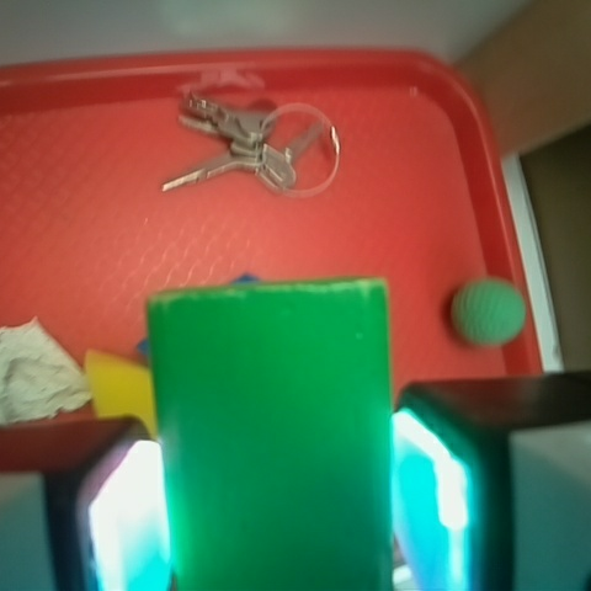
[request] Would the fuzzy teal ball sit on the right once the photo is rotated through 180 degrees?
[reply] no
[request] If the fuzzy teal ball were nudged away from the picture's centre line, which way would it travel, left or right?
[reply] right
